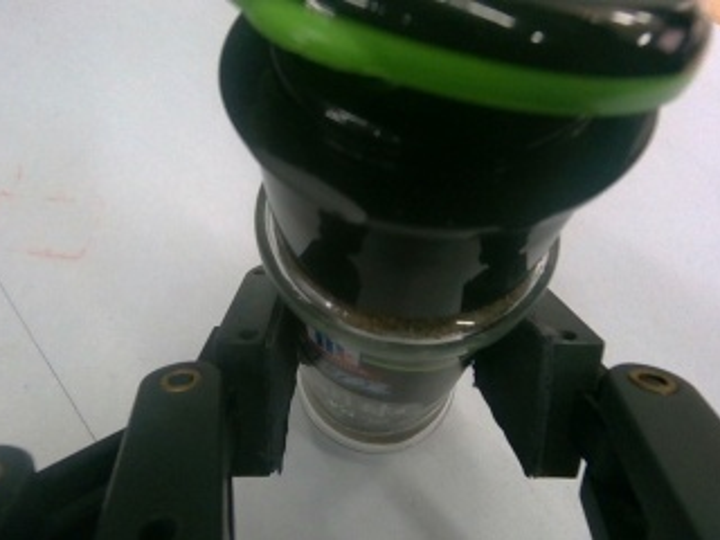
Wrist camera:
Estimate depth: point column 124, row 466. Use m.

0.050 metres

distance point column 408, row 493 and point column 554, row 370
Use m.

0.071 metres

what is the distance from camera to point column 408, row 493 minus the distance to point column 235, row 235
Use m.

-0.038 metres

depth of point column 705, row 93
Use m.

0.203 metres

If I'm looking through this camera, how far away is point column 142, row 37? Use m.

0.213 metres

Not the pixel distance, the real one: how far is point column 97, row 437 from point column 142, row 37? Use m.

0.173 metres

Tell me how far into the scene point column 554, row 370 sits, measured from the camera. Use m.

0.071 metres

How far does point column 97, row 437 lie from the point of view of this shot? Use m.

0.129 metres

